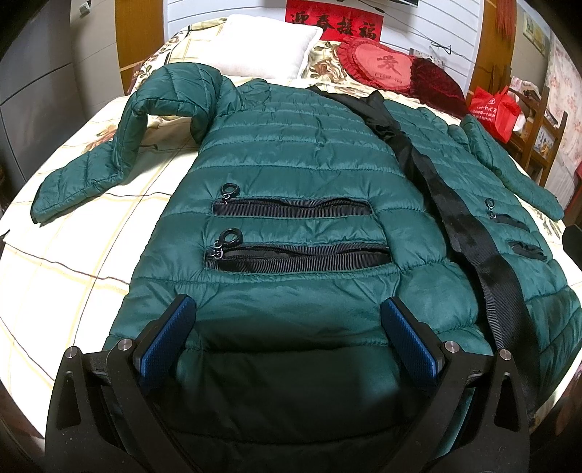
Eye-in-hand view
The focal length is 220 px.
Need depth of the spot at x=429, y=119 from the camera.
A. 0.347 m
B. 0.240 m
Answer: A.
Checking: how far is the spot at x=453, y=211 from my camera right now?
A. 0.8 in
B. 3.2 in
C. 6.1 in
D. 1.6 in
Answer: C.
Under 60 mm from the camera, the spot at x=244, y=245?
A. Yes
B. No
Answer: B.
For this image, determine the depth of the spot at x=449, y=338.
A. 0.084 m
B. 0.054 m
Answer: A.
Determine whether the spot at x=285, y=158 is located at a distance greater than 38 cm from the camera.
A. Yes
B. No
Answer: B.
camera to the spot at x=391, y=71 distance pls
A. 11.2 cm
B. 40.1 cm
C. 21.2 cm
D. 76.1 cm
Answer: D.
